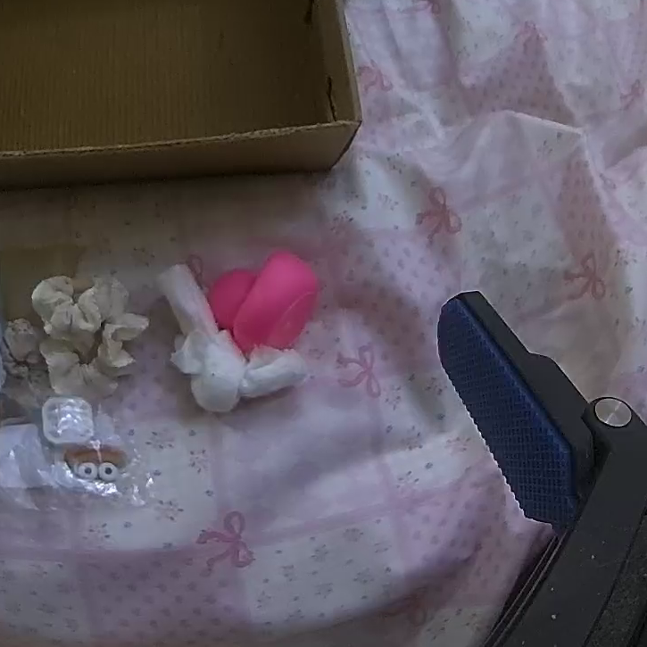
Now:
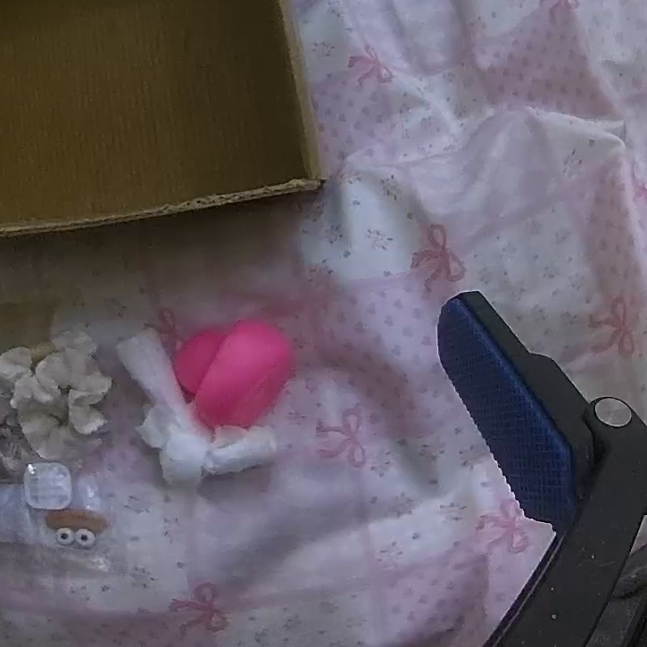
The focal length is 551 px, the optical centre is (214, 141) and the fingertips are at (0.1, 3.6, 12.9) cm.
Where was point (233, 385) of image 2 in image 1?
[272, 305]
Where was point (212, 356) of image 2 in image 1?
[249, 284]
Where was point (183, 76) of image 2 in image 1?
[216, 67]
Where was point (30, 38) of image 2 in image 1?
[73, 22]
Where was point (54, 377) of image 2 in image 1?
[98, 304]
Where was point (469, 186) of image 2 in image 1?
[461, 164]
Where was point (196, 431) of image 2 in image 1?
[233, 353]
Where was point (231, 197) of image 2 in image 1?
[288, 130]
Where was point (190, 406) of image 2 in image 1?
[224, 333]
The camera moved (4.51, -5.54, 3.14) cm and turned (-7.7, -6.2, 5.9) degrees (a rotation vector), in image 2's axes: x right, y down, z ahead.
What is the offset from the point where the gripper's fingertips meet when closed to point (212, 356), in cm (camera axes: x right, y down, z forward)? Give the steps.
Match in image 1: (249, 284)
Lens distortion: small
With the camera's turn undone = (249, 284) rotated by (7.7, 6.2, -5.9) degrees = (319, 201)
Shift in y = 201 − 356 = -155 px
Pixels from centre = 201 − 141 = 60 px
Depth = (focal length × move down − pixels from centre × move ahead) / shift = (551 × (-5.54) − 60 × 3.14) / (-155) = (-3052.54 − 188.4) / (-155) = -3240.94 / (-155) = 20.9 cm
Right of the camera ≈ -0.1 cm
Down from the camera ≈ 8.6 cm
Offset = (right, down, depth) − fingertips = (-0.1, 8.6, 20.9) − (0.1, 3.6, 12.9) = (-0.2, 5.0, 8.0) cm
Would closing now pinch that exact spot? no
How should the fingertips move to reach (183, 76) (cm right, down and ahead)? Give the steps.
Match in image 1: (216, 67)
Lens distortion: small
With the camera's turn undone = (216, 67) rotated by (7.7, 6.2, -5.9) degrees = (265, -14)
Shift in y = -14 − 76 = -90 px
Pixels from centre = -14 − 141 = -155 px
Depth = (focal length × move down − pixels from centre × move ahead) / shift = (551 × (-5.54) − (-155) × 3.14) / (-90) = (-3052.54 − (-486.7)) / (-90) = -2565.84 / (-90) = 28.5 cm
Right of the camera = (x − centre x) × depth / focal length = (183 − 214) × 28.5 / 551 = -1.6 cm
Down from the camera = (y − centre y) × depth / focal length = (76 − 141) × 28.5 / 551 = -3.4 cm
Offset = (right, down, depth) − fingertips = (-1.6, -3.4, 28.5) − (0.1, 3.6, 12.9) = (-1.7, -7.0, 15.6) cm
Would closing now pinch that exact spot? no
